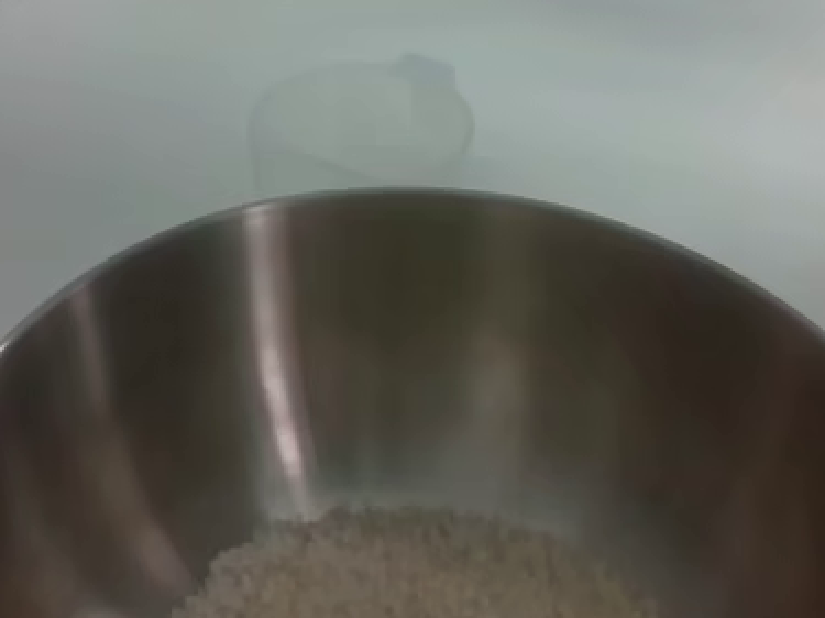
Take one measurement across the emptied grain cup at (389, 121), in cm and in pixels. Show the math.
Physical span ≈ 9.3 cm
Endpoints: (250, 133), (472, 115)
Span in pixels = √((472 − 250)² + (133 − 115)²) = 223 px
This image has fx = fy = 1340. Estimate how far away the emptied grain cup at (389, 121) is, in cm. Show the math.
Distance = focal length × physical span / span in pixels = 1340 × 9.3 / 223 = 55.9 cm
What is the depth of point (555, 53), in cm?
60.0
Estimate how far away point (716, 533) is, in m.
0.354
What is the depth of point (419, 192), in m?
0.379
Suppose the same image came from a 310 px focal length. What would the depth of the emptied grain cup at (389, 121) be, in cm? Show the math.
Distance = focal length × physical span / span in pixels = 310 × 9.3 / 223 = 12.9 cm
